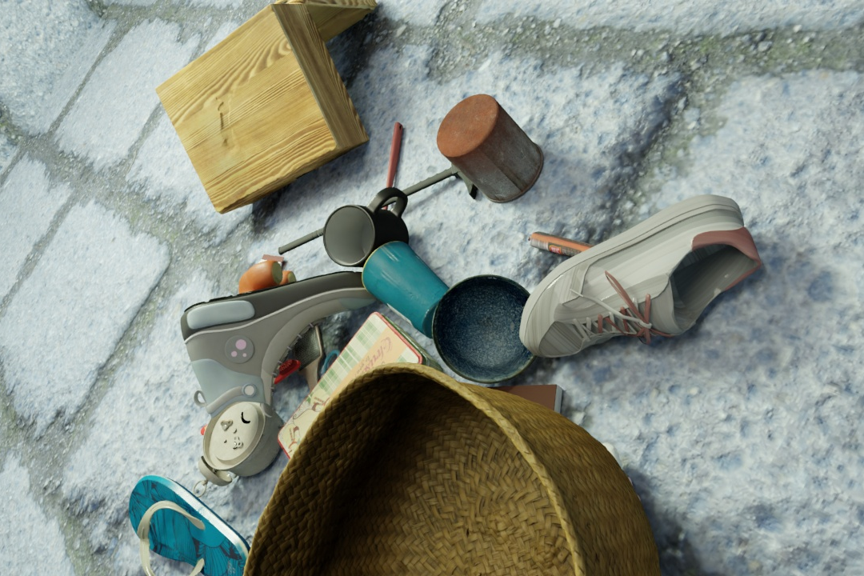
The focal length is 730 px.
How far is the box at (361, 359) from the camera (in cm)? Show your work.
Edges: (278, 442), (428, 355)
True size across the view ≈ 20.5 cm
Size in pixels = sqrt((428 - 278)^2 + (442 - 355)^2) = 173 px
Distance from the camera = focal length * true size / size in pixels = 730 * 20.5 / 173 = 86.5 cm
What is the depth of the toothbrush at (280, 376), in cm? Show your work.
Edges: (199, 430), (298, 360)
True size across the view ≈ 16.8 cm
Size in pixels = sqrt((298 - 199)^2 + (430 - 360)^2) = 121 px
Distance from the camera = focal length * true size / size in pixels = 730 * 16.8 / 121 = 101.4 cm
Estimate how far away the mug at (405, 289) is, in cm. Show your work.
Edges: (384, 244), (430, 337)
True size across the view ≈ 12.5 cm
Size in pixels = sqrt((430 - 384)^2 + (337 - 244)^2) = 104 px
Distance from the camera = focal length * true size / size in pixels = 730 * 12.5 / 104 = 87.7 cm
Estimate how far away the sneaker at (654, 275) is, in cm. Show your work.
Edges: (523, 345), (749, 233)
True size across the view ≈ 23.1 cm
Size in pixels = sqrt((749 - 523)^2 + (345 - 233)^2) = 252 px
Distance from the camera = focal length * true size / size in pixels = 730 * 23.1 / 252 = 66.9 cm
